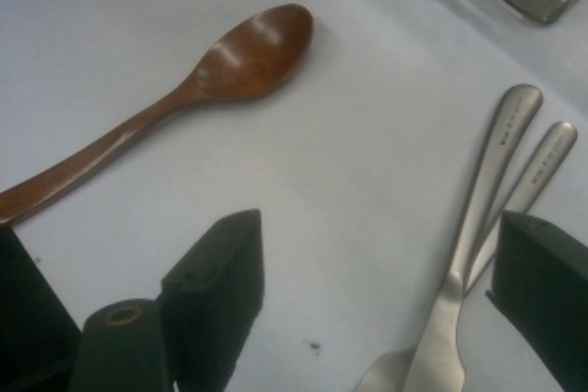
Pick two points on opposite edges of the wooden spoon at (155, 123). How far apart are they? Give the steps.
Real size ≈ 17.8 cm
Opposite edges: (1, 227), (311, 20)
Apparent size = √((311 - 1)² + (227 - 20)²) = 373 px
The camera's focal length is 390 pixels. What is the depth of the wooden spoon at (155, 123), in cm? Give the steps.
Depth = focal length · real size / apparent size = 390 · 17.8 / 373 = 18.6 cm
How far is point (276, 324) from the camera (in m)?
0.169
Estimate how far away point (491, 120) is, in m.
0.187
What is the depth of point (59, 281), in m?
0.177
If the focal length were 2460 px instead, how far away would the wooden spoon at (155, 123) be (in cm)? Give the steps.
Depth = focal length · real size / apparent size = 2460 · 17.8 / 373 = 117.4 cm
